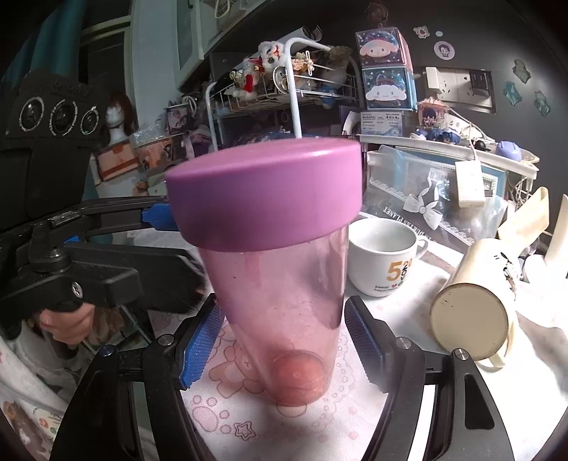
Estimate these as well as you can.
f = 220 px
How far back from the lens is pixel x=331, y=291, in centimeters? roughly 7.9 cm
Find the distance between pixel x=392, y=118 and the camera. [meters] roughly 0.306 m
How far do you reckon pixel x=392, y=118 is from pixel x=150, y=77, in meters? roughly 1.071 m
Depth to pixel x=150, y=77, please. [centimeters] roughly 67.5 cm
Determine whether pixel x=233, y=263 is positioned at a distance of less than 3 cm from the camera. nope
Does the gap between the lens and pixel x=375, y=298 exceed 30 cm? nope
